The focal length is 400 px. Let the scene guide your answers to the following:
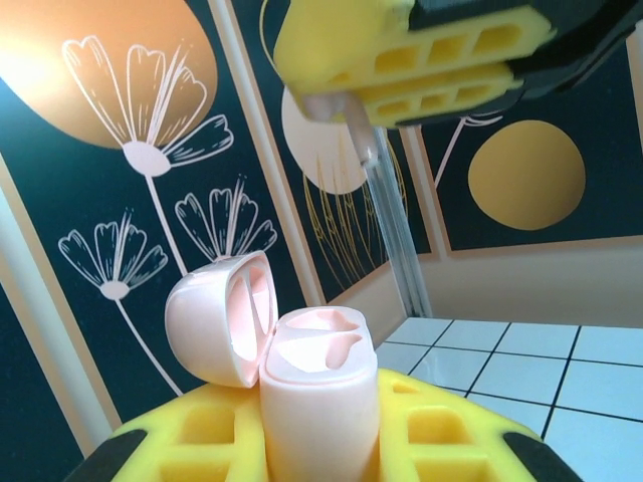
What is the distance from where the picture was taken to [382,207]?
2.650 ft

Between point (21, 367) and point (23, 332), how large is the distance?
32 mm

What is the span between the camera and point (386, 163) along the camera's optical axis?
78.7cm

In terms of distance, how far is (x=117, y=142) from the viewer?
1.497 feet

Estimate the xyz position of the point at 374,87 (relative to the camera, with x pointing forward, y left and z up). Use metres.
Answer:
(0.113, -0.016, 0.044)

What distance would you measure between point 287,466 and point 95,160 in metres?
0.467

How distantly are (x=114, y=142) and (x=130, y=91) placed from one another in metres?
0.068

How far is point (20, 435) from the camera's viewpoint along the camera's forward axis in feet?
1.213

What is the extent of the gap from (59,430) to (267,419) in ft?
1.449

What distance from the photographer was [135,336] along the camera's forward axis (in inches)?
17.74

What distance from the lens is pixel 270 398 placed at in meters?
0.062

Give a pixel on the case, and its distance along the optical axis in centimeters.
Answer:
(319, 392), 5.9 centimeters

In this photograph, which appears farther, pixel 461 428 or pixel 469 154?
pixel 469 154

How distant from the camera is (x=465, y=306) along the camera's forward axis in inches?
31.08

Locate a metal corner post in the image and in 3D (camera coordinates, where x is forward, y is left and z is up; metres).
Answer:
[397, 241], at (0.818, -0.160, 0.004)

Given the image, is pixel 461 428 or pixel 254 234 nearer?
pixel 461 428

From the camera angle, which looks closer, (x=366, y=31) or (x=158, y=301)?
(x=366, y=31)

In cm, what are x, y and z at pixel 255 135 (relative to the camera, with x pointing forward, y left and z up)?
(60.5, 9.7, 16.5)

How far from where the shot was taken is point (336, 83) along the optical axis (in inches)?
3.96
